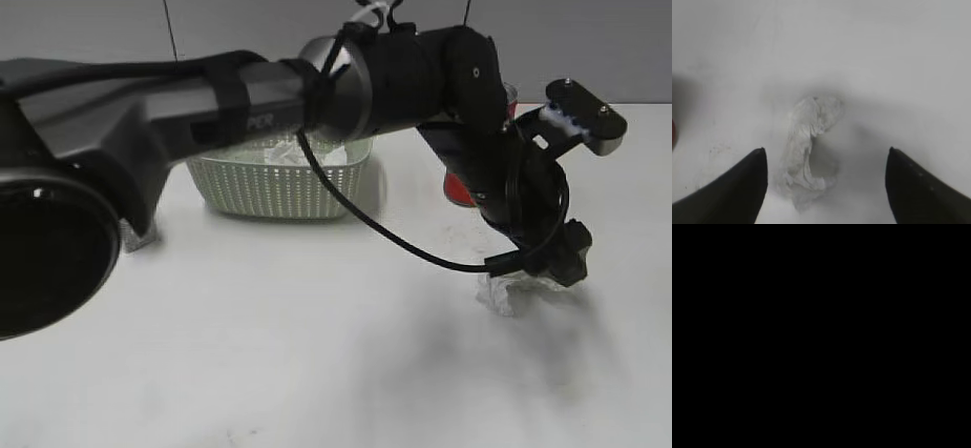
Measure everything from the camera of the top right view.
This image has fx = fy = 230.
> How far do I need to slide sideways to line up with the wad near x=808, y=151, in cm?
Left by 1.6cm
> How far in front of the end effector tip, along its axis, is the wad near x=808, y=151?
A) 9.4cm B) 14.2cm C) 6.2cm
A
